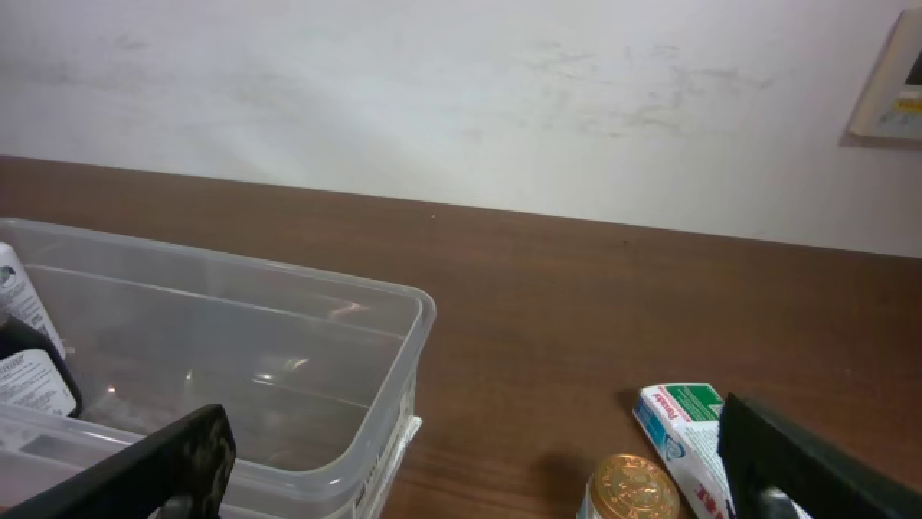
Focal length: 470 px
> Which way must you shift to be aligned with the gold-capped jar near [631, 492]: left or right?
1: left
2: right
2: right
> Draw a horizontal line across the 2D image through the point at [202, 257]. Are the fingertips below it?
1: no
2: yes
2: yes
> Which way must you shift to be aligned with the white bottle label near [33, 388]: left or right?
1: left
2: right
1: left
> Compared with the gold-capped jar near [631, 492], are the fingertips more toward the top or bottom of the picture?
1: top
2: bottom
1: top
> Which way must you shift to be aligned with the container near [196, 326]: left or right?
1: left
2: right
1: left
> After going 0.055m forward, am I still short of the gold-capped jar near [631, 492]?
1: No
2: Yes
2: Yes
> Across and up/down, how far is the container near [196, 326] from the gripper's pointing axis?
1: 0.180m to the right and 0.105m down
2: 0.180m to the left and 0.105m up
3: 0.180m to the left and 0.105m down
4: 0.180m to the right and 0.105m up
3: 0.180m to the left and 0.105m down
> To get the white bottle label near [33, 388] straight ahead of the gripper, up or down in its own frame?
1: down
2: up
1: down
